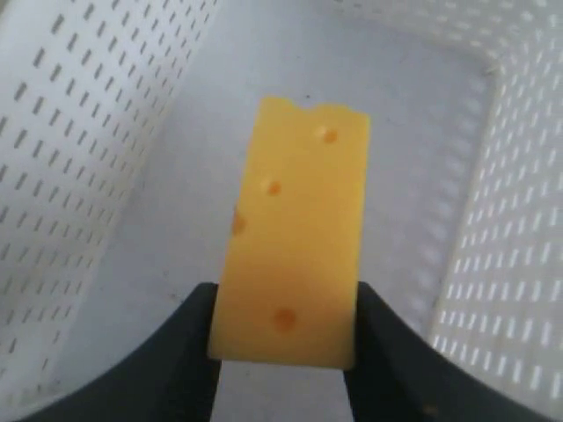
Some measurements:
Depth of the flat yellow cheese near x=298, y=203 from the viewer (mm)?
108

What's the end-to-end length of the flat yellow cheese near x=298, y=203 (mm)?
66

Determine the physical width of the flat yellow cheese near x=298, y=203. (Unit: mm)
31

